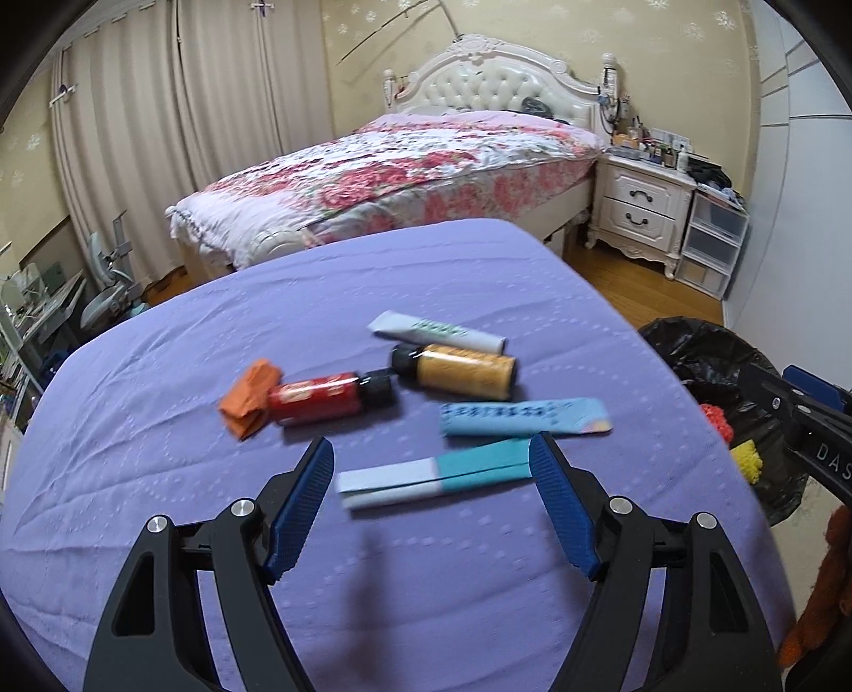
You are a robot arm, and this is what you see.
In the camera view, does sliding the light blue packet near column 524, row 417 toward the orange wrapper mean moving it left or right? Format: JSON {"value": "left"}
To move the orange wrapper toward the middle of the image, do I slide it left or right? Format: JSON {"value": "right"}
